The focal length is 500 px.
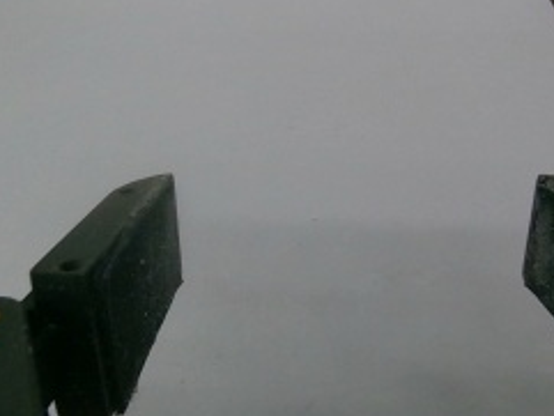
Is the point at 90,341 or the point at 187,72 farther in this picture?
the point at 187,72

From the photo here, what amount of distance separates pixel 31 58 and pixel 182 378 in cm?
20.7

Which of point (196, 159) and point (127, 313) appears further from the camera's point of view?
point (196, 159)

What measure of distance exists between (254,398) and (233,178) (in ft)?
0.266

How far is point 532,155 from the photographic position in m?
0.172

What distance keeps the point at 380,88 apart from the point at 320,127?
3.5 centimetres

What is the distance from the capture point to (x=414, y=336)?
0.133 m

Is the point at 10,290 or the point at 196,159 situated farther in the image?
the point at 196,159

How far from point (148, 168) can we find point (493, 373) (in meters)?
0.136

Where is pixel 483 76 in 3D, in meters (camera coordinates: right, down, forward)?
(0.089, -0.057, 0.207)

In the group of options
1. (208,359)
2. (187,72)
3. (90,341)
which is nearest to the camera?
(90,341)

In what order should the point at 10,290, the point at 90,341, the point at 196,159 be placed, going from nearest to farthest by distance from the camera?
the point at 90,341
the point at 10,290
the point at 196,159

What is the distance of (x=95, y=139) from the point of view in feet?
0.689

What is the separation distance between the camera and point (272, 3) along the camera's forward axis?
275 mm

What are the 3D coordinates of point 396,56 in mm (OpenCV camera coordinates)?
(56, -70, 225)

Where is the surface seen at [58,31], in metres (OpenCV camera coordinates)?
(-0.122, -0.100, 0.284)

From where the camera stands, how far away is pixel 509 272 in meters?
0.142

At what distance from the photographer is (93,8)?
0.982 ft

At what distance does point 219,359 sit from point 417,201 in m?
0.080

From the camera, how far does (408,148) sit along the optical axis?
182 millimetres

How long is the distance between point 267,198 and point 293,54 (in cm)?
9.4

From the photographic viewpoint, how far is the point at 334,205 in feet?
0.550

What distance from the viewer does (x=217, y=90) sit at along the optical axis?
0.729 ft
